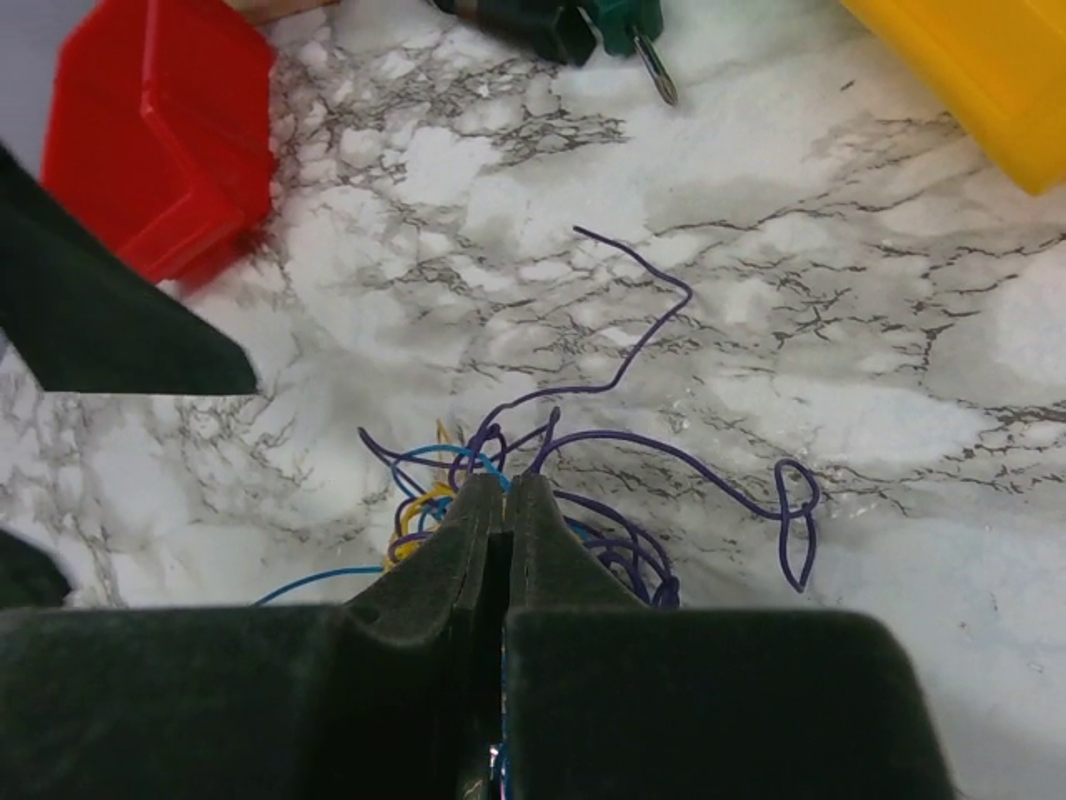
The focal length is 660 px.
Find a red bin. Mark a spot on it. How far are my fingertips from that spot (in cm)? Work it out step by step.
Where the fingertips would meet: pixel (510, 490), depth ≈ 14.9 cm
Red bin: pixel (179, 57), depth ≈ 35.2 cm
Ahead = object depth - fingertip depth = 35.2 - 14.9 = 20.3 cm
Right of the fingertips ≈ -18.9 cm
Down from the fingertips ≈ -20.8 cm
Distance = √(ahead² + right² + down²) = √(20.3² + (-18.9)² + (-20.8)²) = 34.7 cm
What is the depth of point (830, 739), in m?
0.03
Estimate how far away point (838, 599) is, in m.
0.18
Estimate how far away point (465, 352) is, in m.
0.28
